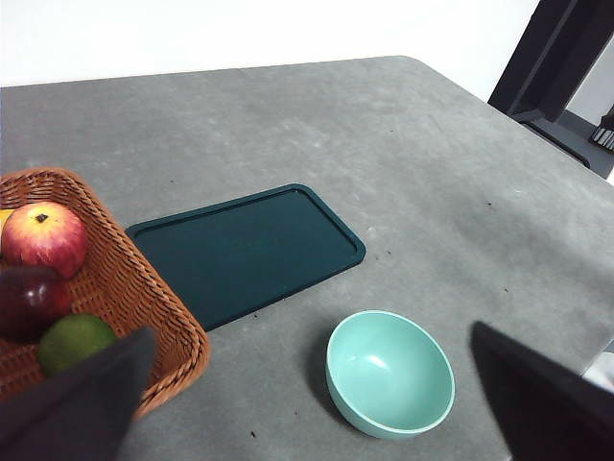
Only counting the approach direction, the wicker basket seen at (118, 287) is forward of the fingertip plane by 28.0 centimetres.
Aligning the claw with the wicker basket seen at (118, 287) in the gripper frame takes 19.4 centimetres to the left and 13.2 centimetres down.
